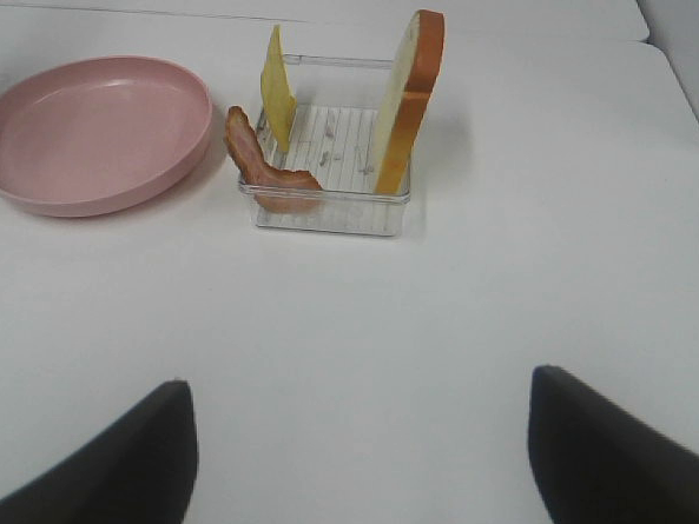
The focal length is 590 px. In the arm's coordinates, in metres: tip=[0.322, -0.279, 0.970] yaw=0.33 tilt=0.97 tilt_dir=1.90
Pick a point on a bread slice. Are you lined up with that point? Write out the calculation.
Bread slice: at (417, 59)
Where the gripper would land if lowered vertically: below the image
Error right in the image ~ 0.050 m
Error up in the image ~ 0.307 m
Image right, in the arm's axes = (cos(yaw), sin(yaw)) = (cos(0.33), sin(0.33)) = (0.946, 0.324)
Image up, in the arm's axes = (-sin(yaw), cos(yaw)) = (-0.324, 0.946)
Move = error right * image right + error up * image up = 0.050 * (0.946, 0.324) + 0.307 * (-0.324, 0.946) = (-0.052, 0.307) m
Target = tip + move = (0.322, -0.279) + (-0.052, 0.307) = (0.270, 0.028) m
Distance to move = sqrt((-0.052)**2 + 0.307**2) = 0.311 m
Lined up (within 0.02 m)? 0.311 >= 0.02, so no
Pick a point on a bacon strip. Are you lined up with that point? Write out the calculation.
Bacon strip: at (242, 144)
Where the gripper would land if lowered vertically: below the image
Error right in the image ~ -0.076 m
Error up in the image ~ 0.281 m
Image right, in the arm's axes = (cos(yaw), sin(yaw)) = (cos(0.33), sin(0.33)) = (0.946, 0.324)
Image up, in the arm's axes = (-sin(yaw), cos(yaw)) = (-0.324, 0.946)
Move = error right * image right + error up * image up = -0.076 * (0.946, 0.324) + 0.281 * (-0.324, 0.946) = (-0.163, 0.241) m
Target = tip + move = (0.322, -0.279) + (-0.163, 0.241) = (0.159, -0.038) m
Distance to move = sqrt((-0.163)**2 + 0.241**2) = 0.291 m
Lined up (within 0.02 m)? 0.291 >= 0.02, so no
